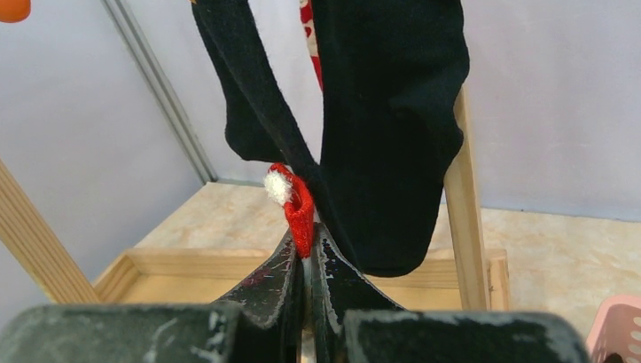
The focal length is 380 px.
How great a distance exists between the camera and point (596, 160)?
446 mm

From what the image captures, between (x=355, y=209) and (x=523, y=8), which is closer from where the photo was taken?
(x=355, y=209)

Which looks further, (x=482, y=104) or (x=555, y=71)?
(x=482, y=104)

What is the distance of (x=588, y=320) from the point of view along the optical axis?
14.38 inches

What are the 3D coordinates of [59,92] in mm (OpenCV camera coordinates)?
(-453, -154, 657)

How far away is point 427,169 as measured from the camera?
0.649 ft

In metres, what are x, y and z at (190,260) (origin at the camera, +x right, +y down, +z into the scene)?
(-0.196, 0.118, 0.576)

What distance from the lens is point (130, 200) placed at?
0.777 m

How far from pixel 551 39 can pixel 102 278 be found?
2.213 feet

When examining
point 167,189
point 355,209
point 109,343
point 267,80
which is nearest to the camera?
point 109,343

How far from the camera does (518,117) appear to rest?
46.9cm

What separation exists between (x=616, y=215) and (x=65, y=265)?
71.2 cm

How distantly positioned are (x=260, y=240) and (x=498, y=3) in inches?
18.41

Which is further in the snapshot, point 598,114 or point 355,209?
point 598,114

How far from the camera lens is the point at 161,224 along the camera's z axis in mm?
774

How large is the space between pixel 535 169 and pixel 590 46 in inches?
6.34

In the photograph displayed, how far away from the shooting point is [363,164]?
0.650 ft

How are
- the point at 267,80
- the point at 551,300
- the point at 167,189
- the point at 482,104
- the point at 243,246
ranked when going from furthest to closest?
the point at 167,189, the point at 243,246, the point at 482,104, the point at 551,300, the point at 267,80

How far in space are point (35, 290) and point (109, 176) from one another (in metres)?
0.229

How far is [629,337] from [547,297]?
104 mm

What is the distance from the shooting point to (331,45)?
6.96 inches

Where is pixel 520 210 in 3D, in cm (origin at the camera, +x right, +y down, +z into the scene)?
(27.7, 4.0, 52.9)

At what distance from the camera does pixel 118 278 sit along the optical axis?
60.2cm
